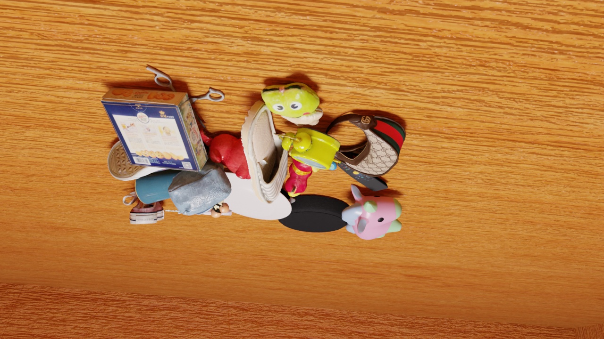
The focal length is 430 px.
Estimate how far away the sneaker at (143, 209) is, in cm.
112.6
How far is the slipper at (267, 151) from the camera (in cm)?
81.0
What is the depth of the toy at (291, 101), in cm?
71.0
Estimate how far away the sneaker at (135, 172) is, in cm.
88.2
